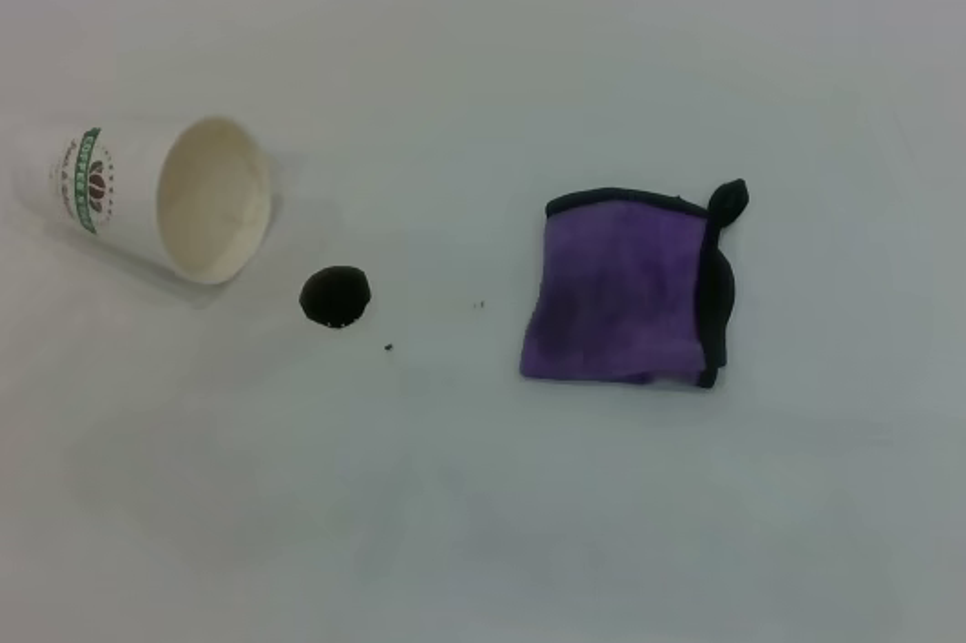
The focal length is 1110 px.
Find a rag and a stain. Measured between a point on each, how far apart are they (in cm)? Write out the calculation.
Rag: pixel (620, 290), depth ≈ 58.5 cm
Stain: pixel (338, 292), depth ≈ 61.2 cm
Difference across the image ≈ 15.5 cm
Depth difference = 61.2 − 58.5 = 2.7 cm
Distance = √(difference across the image² + depth difference²) = √(15.5² + 2.7²) = 15.7 cm
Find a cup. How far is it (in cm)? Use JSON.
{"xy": [174, 197], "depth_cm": 59.4}
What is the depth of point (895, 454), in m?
0.542
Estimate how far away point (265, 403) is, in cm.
57.6
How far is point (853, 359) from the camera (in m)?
0.572
